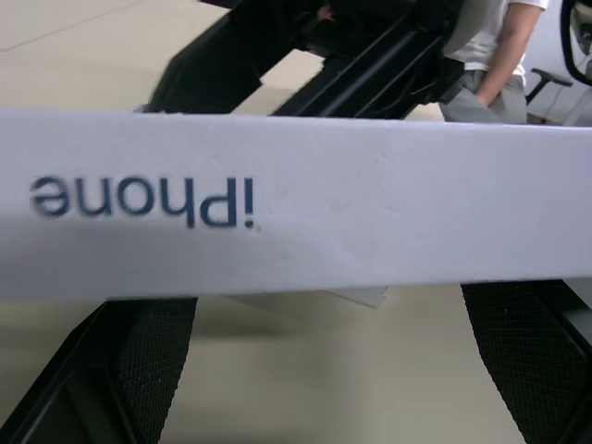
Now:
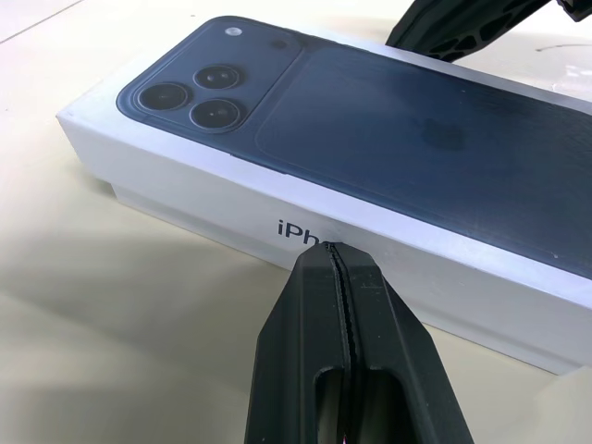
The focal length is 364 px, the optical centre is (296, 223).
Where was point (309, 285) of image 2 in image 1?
on the gripper
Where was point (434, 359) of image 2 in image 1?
on the gripper
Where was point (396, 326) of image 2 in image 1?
on the gripper
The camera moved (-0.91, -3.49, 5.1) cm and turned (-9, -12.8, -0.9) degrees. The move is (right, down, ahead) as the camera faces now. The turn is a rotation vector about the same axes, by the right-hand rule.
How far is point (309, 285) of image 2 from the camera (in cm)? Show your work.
Match in image 1: it moves with the camera, so can't triangulate
Depth ≈ 7.1 cm
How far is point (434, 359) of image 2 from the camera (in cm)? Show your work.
Match in image 1: it moves with the camera, so can't triangulate
Depth ≈ 6.1 cm
